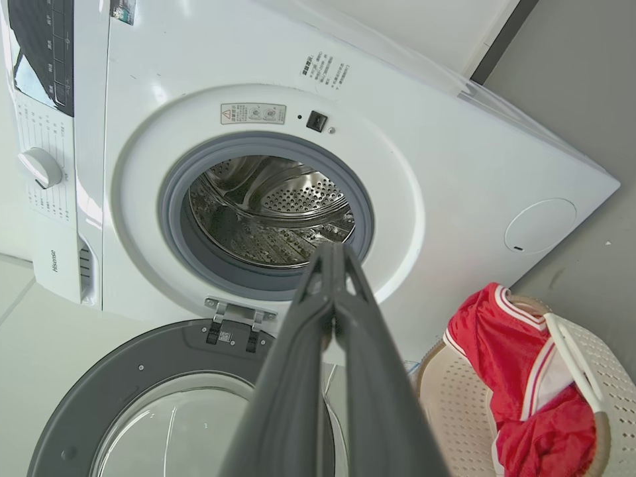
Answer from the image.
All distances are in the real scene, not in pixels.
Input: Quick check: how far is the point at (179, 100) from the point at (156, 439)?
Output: ~19.9 in
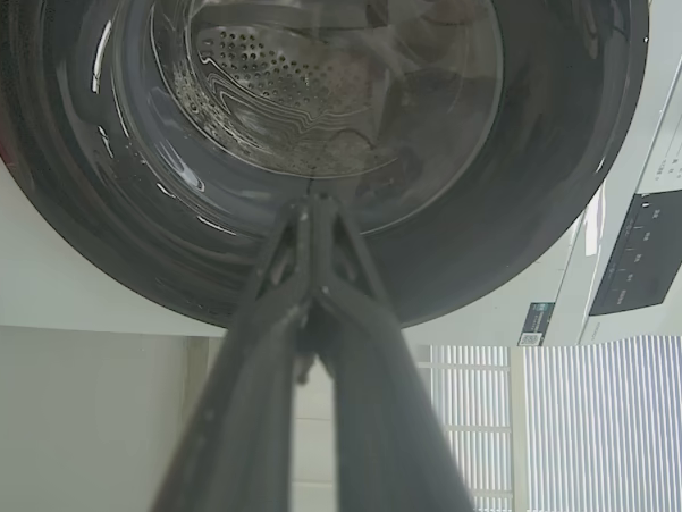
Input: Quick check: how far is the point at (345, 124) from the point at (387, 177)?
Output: ~2.5 in
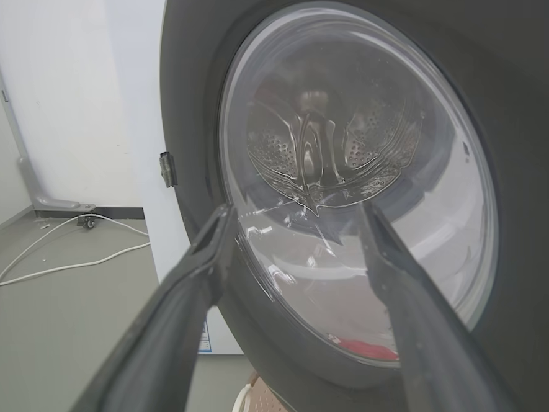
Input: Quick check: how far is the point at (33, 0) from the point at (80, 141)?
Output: ~16.6 in
